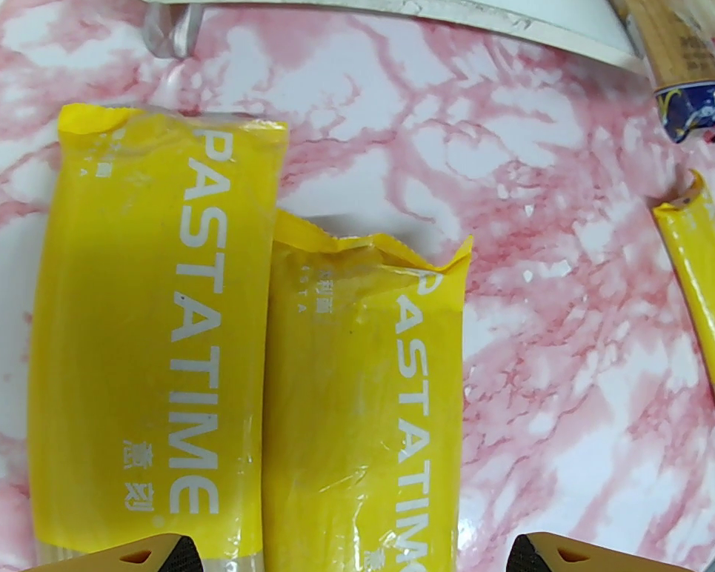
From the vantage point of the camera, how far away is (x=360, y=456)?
161 mm

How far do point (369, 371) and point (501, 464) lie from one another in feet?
0.32

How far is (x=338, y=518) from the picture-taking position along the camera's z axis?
0.15 meters

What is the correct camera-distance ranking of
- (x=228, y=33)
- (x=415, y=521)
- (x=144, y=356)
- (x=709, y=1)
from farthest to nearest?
(x=709, y=1), (x=228, y=33), (x=415, y=521), (x=144, y=356)

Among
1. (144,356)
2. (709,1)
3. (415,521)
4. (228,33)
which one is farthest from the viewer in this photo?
(709,1)

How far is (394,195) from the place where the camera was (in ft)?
0.73

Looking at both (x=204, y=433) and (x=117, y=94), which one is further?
(x=117, y=94)

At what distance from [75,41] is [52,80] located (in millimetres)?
23

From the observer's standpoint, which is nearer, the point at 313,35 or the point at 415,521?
the point at 415,521

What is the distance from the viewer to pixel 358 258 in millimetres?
180

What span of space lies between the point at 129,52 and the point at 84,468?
16.8cm

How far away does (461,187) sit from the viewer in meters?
0.24

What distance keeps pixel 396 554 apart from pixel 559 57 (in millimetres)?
322

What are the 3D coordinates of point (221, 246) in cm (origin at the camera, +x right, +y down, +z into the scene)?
(-4.3, -1.3, 15.7)

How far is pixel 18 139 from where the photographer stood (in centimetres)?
15.8

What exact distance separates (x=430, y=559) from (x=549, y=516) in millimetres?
95

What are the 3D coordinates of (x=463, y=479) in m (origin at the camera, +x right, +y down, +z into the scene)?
(0.048, 0.086, 0.209)

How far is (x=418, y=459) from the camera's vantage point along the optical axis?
0.565 feet

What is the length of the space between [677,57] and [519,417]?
0.22m

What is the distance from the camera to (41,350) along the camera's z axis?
0.13 metres

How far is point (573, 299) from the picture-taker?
25.9cm

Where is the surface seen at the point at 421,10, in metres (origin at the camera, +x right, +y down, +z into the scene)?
(0.026, -0.114, 0.181)

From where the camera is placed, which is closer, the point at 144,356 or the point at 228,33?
the point at 144,356
